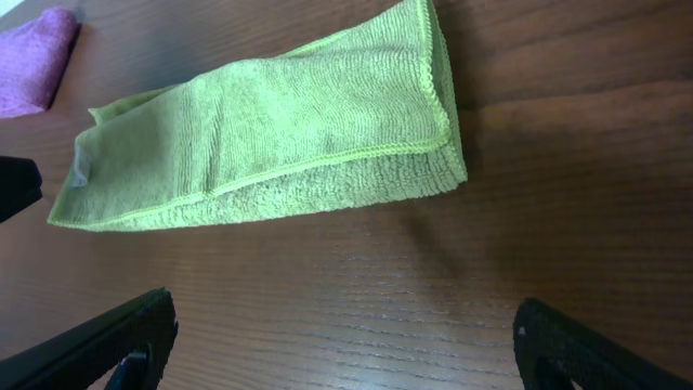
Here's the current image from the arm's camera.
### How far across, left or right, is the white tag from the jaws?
8.0 inches to the left

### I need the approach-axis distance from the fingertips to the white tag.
7.2 inches

